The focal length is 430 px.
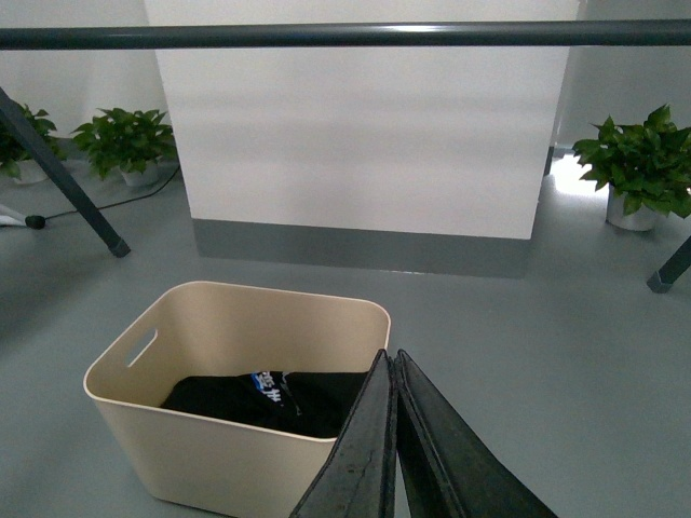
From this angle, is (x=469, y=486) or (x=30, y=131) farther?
(x=30, y=131)

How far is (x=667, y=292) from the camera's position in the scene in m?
1.06

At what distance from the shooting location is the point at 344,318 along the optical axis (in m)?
0.66

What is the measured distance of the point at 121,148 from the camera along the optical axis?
154.9 centimetres

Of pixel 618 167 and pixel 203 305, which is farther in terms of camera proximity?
pixel 618 167

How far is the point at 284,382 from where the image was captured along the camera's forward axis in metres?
0.72

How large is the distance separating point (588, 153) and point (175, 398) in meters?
1.38

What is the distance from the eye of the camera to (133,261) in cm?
121.4

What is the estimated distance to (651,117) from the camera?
1.35 m

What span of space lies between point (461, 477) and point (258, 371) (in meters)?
0.73

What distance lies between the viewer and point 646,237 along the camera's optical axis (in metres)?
1.34

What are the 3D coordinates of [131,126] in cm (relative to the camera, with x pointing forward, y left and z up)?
(153.7, 77.3, 49.6)

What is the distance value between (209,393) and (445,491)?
0.68 m

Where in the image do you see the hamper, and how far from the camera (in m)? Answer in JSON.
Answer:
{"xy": [233, 324], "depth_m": 0.716}

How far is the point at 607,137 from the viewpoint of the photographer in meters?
1.38

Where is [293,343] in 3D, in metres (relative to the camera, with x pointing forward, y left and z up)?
(0.714, 0.088, -0.132)

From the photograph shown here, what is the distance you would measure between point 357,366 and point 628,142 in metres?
1.18

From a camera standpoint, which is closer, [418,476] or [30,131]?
[418,476]
